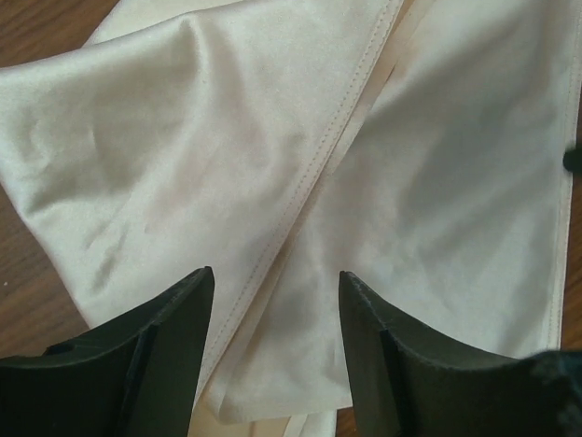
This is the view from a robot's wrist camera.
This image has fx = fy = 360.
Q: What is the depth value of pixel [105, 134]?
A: 18.9 centimetres or so.
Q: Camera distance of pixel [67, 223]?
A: Approximately 19.2 centimetres.
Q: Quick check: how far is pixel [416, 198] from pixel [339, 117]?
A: Somewhere around 6.4 centimetres.
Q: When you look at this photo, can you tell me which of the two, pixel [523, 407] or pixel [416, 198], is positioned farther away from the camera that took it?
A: Pixel [416, 198] sits farther back.
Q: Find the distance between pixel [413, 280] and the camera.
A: Estimated at 21.3 centimetres.
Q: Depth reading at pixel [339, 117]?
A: Depth: 20.0 centimetres.
